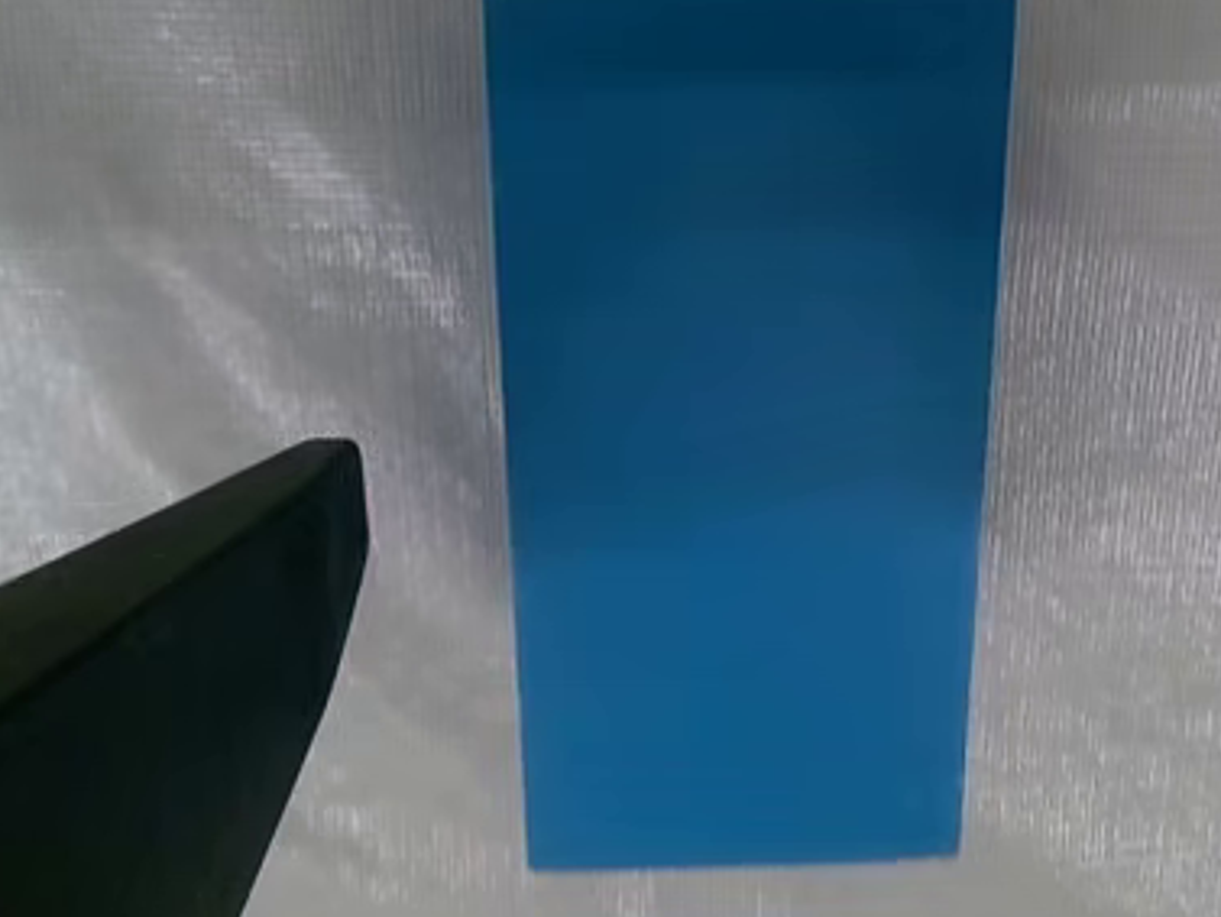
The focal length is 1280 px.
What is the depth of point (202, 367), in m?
0.134
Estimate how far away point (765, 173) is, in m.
0.096
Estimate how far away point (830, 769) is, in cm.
11.2
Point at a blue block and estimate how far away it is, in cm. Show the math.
Location: (749, 153)
Edge pixels: (506, 414), (986, 414)
Span in pixels = 986 − 506 = 480 px
Real span ≈ 3.8 cm
Distance = focal length × real span / span in pixels = 1280 × 3.8 / 480 = 10.1 cm
